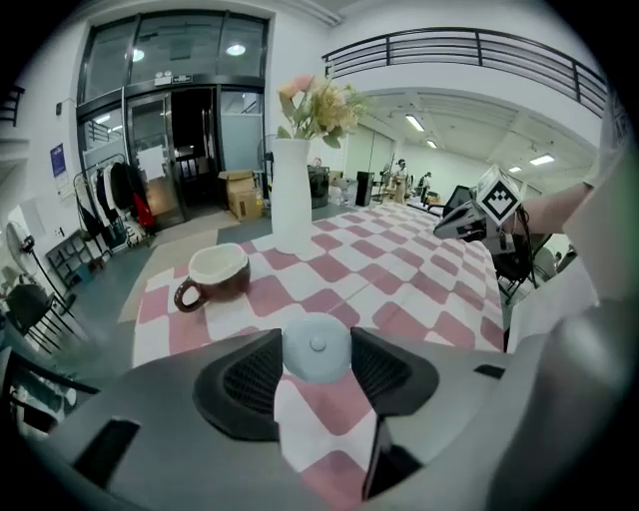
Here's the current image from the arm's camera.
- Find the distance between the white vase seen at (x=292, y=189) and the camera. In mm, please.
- 269 millimetres
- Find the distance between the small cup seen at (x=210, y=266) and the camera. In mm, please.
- 205 millimetres
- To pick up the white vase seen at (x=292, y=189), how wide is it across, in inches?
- 3.0 inches
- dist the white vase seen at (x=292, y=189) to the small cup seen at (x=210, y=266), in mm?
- 197 millimetres
